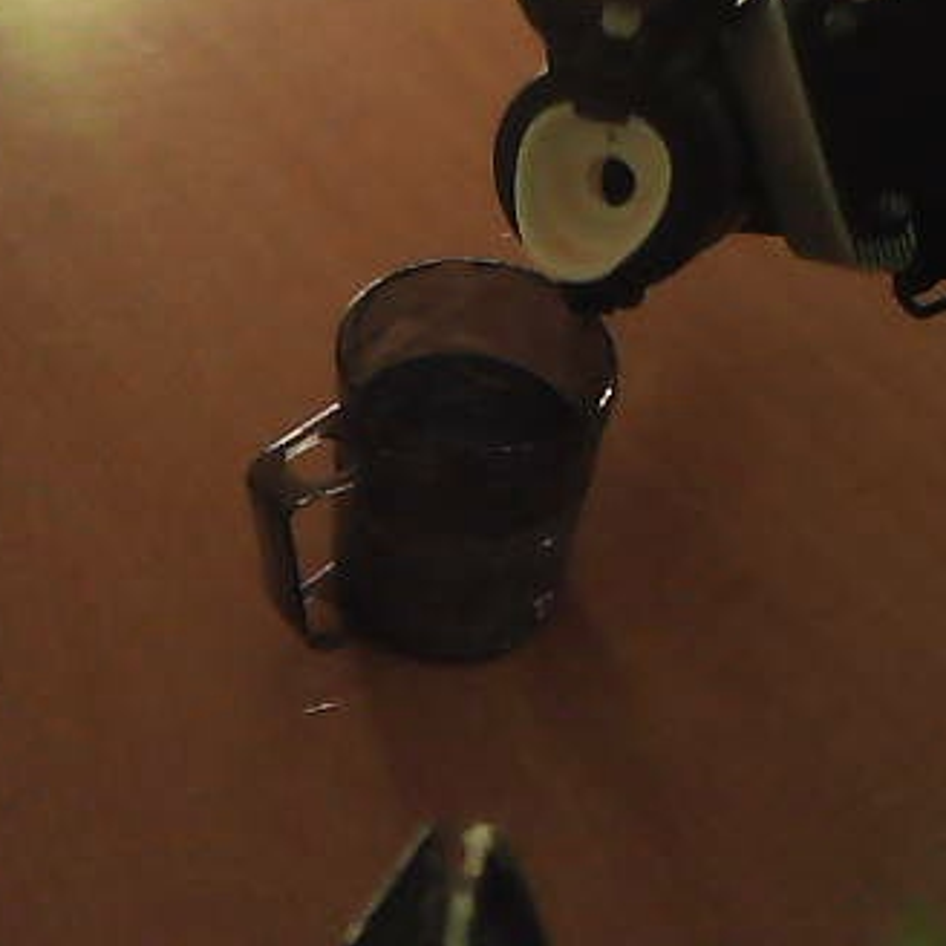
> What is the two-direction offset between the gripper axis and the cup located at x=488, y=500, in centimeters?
left by 1.8 / down by 12.5
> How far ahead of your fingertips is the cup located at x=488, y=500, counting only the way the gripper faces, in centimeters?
22.2
